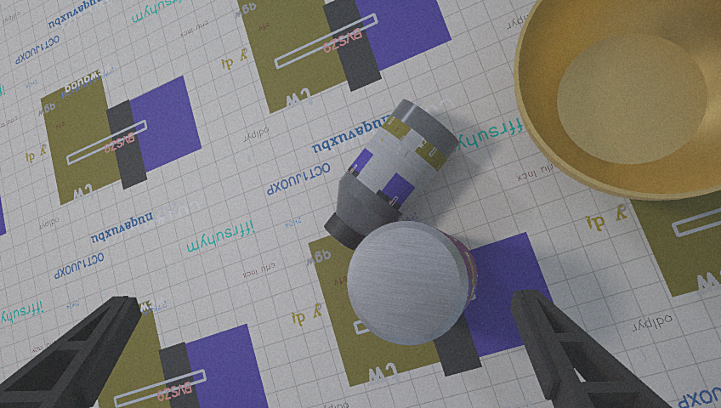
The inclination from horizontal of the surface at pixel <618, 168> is 44 deg.
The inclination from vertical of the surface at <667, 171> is 41 deg.
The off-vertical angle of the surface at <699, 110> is 90 deg.
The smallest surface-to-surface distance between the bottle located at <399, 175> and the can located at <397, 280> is 12mm.
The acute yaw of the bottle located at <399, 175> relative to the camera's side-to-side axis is 50 deg.
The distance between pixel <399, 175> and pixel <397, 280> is 100mm.
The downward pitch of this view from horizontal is 73 deg.
